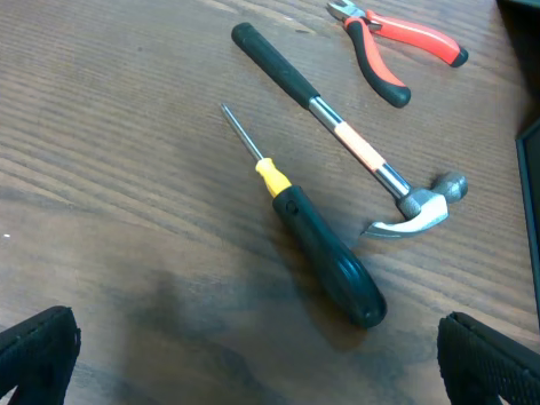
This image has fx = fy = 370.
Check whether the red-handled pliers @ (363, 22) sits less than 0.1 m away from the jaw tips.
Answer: No
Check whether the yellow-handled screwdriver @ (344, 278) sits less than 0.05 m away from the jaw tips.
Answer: No
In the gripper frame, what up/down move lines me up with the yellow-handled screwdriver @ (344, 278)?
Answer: Down by 0.034 m
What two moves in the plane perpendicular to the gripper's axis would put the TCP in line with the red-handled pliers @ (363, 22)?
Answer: Right by 0.075 m, up by 0.070 m
